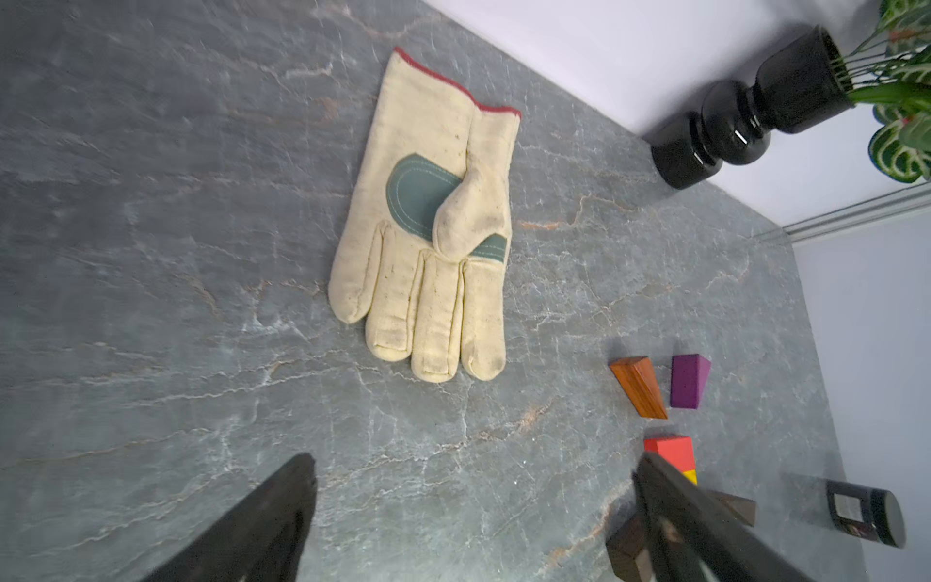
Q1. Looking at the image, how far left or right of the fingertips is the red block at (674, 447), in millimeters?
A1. right: 210

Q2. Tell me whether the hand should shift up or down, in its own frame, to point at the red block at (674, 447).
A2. down

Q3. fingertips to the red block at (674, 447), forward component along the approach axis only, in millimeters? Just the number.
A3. 167

